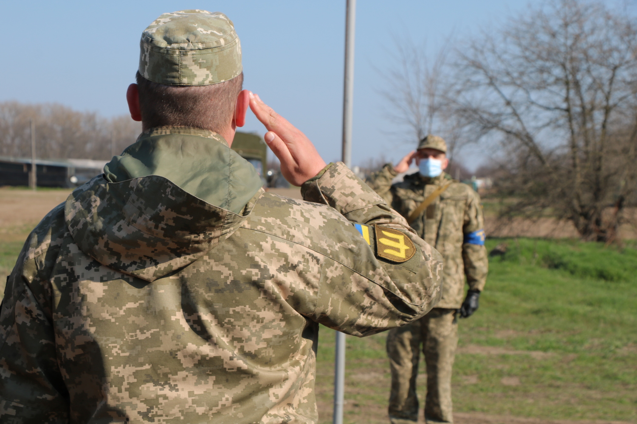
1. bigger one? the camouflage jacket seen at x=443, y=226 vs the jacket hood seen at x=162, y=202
the camouflage jacket
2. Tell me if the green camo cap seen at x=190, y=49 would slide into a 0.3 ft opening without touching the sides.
no
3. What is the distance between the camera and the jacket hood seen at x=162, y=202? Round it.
5 ft
